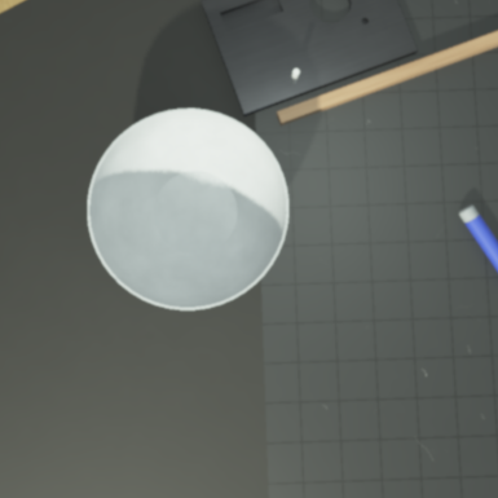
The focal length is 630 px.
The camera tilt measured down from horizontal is 89 deg.
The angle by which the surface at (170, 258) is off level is 42 deg.
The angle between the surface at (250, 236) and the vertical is 43 deg.
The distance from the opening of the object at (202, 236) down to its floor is 7 cm.
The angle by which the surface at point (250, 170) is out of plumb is 37 deg.
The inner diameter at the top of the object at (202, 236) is 14 cm.
